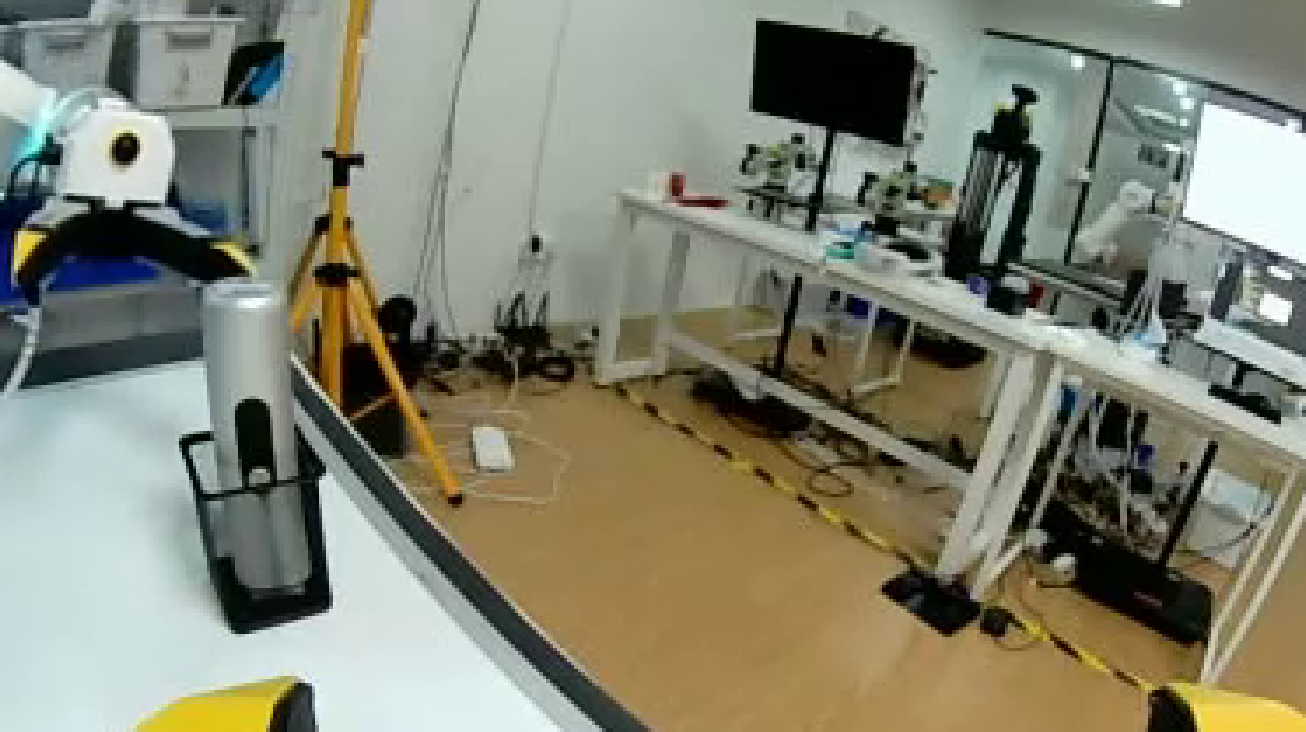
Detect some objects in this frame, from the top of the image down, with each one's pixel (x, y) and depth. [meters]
1. white storage bin: [176, 61]; 1.288 m
2. black monitor: [807, 75]; 2.431 m

